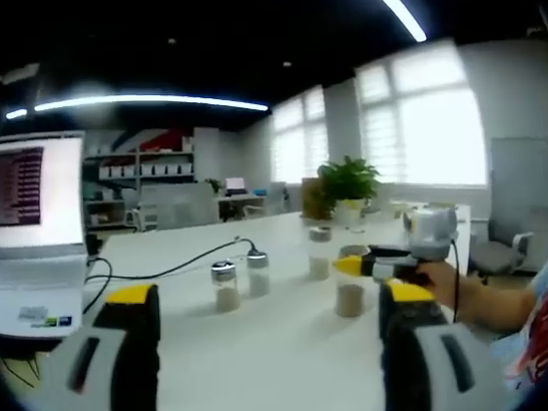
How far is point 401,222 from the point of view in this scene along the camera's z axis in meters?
1.022

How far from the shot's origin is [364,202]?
1.094m

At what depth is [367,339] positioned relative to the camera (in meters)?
0.254

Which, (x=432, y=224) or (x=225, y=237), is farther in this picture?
(x=225, y=237)

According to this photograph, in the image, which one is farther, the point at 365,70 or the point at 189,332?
the point at 365,70

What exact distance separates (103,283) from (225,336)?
380 millimetres

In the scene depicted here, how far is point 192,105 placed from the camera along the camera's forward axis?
457.6 centimetres

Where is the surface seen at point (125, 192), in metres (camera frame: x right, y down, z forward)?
(-2.463, -0.173, 2.836)

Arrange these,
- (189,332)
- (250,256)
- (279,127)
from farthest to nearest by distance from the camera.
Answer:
(279,127) → (250,256) → (189,332)

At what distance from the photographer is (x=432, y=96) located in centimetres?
166.9

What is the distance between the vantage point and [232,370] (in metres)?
0.212

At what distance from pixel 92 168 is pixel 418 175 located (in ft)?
16.174

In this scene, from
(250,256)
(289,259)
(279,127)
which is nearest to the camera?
(250,256)

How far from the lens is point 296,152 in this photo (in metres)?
3.944

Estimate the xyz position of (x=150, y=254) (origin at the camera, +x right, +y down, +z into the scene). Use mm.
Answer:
(-448, 184, 655)

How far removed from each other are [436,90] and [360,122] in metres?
1.240

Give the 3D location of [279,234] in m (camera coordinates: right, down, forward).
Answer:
(0.023, 0.131, 0.955)

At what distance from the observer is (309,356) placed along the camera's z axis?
0.239 meters

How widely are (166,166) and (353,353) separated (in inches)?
204.72

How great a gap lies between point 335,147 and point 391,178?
106.0 cm

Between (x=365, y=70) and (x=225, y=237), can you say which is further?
(x=365, y=70)

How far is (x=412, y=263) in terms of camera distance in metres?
0.243

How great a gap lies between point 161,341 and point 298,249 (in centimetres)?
55.7
